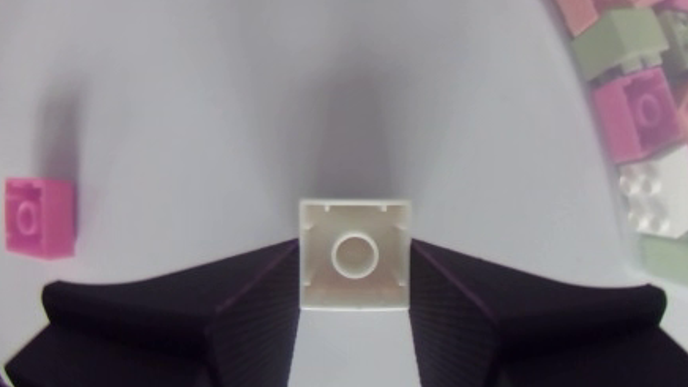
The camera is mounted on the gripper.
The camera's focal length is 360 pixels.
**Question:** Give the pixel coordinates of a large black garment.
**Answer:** The camera can't see the large black garment from here.

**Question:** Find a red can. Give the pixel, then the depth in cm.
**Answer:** There isn't a red can in this view.

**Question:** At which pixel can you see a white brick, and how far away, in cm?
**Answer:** (354,253), 10.5 cm

